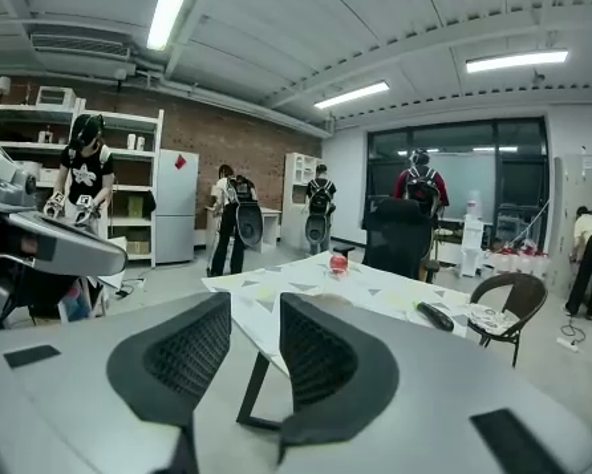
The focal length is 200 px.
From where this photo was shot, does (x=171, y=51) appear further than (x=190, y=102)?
No

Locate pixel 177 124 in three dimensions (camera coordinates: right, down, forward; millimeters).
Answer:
(-1856, -1762, 2485)

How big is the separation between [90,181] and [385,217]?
2237mm

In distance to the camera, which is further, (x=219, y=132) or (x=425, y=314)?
(x=219, y=132)

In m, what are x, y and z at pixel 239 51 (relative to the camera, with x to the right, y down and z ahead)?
(-0.627, -2.359, 1.821)

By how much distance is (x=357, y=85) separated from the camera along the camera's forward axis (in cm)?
274.5

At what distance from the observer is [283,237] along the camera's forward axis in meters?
4.392

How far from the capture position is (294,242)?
4.199 meters

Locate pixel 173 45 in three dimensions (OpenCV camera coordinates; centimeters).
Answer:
(-136.7, -222.4, 140.0)

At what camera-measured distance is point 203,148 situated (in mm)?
2904

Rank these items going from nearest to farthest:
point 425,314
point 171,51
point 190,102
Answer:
point 425,314 < point 171,51 < point 190,102

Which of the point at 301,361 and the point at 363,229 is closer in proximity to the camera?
the point at 301,361

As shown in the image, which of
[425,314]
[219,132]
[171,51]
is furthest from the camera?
[219,132]

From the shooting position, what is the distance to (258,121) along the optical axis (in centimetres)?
352.7

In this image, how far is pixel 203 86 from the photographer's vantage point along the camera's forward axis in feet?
8.686

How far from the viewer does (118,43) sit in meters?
1.019

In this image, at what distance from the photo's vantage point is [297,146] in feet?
14.368

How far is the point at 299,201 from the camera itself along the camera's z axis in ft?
14.951

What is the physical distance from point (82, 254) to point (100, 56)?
9.883 ft

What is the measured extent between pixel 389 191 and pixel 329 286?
4.034 m

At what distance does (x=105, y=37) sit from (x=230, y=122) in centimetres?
241.4

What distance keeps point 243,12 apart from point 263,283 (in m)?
2.429

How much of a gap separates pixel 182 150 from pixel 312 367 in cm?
344.4
